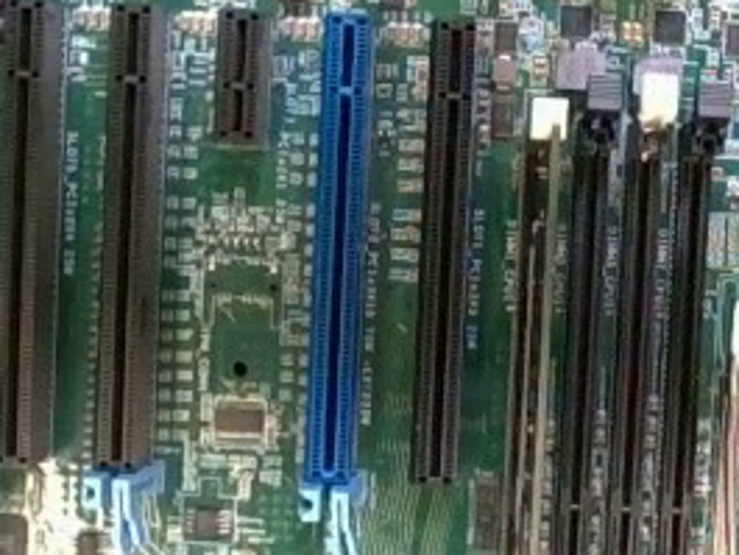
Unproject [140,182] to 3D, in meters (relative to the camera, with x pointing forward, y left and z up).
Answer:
(0.215, 0.043, 0.018)

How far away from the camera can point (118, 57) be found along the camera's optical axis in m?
0.21

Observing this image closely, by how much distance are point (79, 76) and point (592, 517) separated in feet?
0.44

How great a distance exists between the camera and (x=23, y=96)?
0.21 metres

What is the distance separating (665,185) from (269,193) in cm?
7.8

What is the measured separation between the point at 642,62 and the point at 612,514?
89 millimetres

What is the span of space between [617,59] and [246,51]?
7.2 centimetres

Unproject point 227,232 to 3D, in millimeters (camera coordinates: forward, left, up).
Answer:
(221, 28, 9)

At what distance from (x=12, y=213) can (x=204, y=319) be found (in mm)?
41

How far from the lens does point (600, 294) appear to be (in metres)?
0.21

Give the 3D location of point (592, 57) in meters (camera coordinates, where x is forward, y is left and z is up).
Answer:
(0.210, -0.043, 0.043)

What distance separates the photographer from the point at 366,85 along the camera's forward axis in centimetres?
21.1

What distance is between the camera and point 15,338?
21.5cm

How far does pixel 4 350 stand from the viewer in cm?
21.4

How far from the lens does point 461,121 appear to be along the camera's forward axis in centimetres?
20.9

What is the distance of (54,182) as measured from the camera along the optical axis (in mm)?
219

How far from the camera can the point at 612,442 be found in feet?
0.70

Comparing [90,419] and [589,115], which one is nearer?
[589,115]
